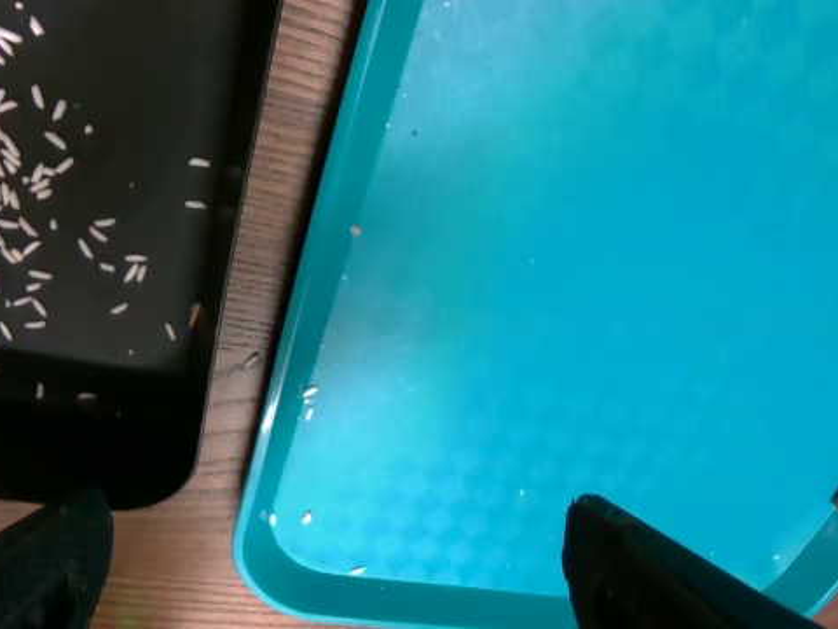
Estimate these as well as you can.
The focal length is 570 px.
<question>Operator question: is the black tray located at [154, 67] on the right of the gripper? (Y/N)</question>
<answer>N.</answer>
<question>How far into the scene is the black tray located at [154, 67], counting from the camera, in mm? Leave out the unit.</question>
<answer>162</answer>
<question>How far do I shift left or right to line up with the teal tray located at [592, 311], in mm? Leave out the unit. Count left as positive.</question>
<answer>-96</answer>
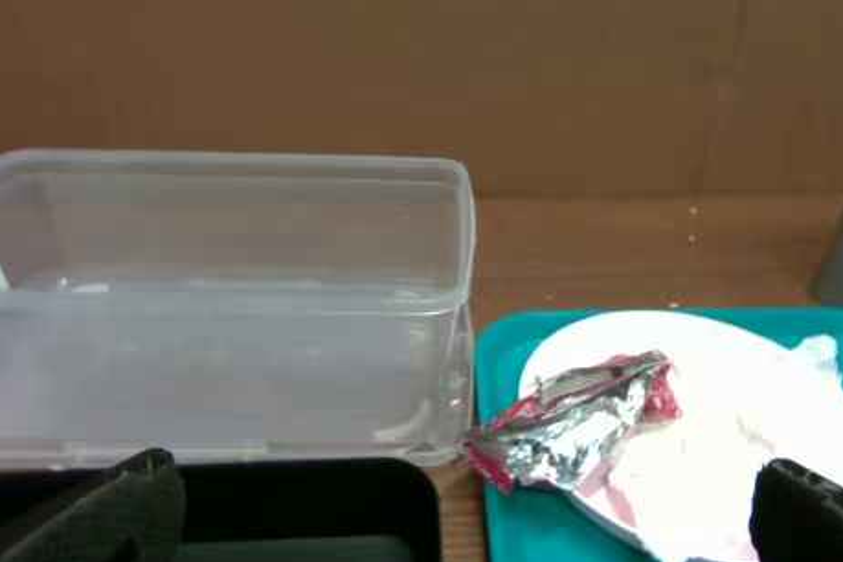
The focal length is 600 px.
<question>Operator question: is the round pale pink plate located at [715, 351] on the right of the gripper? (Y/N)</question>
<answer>Y.</answer>
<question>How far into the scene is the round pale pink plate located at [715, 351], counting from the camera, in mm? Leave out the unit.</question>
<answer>376</answer>
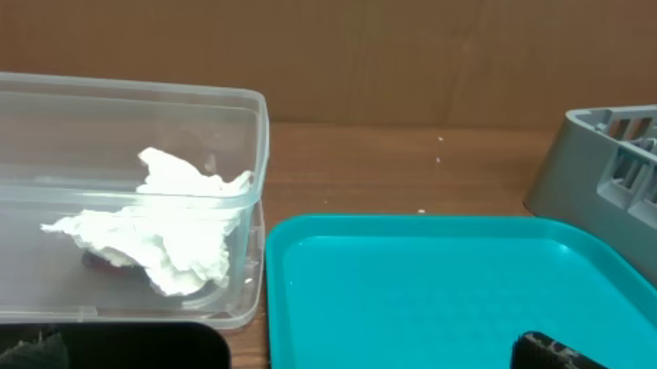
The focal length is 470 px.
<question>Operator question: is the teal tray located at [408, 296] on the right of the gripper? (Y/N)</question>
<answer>Y.</answer>
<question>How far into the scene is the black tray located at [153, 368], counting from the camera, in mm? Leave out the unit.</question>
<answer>262</answer>
